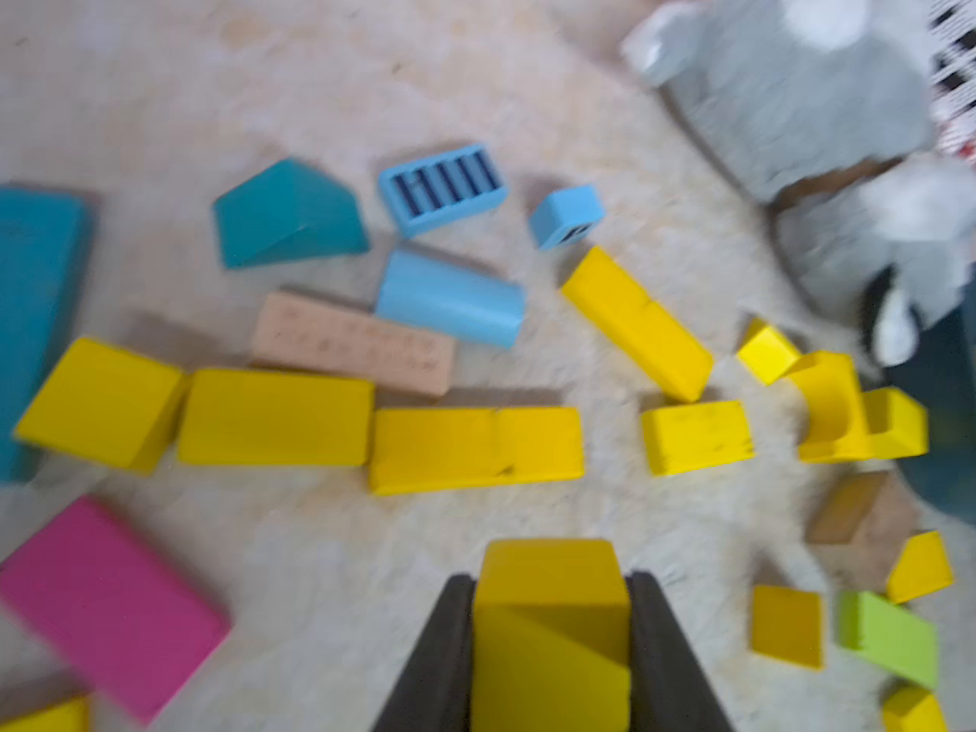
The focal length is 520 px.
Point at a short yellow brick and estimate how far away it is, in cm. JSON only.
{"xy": [105, 407], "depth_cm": 15.4}
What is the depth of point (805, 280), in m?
0.333
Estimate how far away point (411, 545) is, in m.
0.206
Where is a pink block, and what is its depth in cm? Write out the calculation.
Position in the image: (85, 584)
Edges: (31, 537), (189, 677)
Apparent size = sqrt((189 - 31)^2 + (677 - 537)^2) = 211 px
Physical size: about 5.9 cm
Depth = focal length * physical size / apparent size = 520 * 5.9 / 211 = 14.5 cm
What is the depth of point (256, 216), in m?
0.204
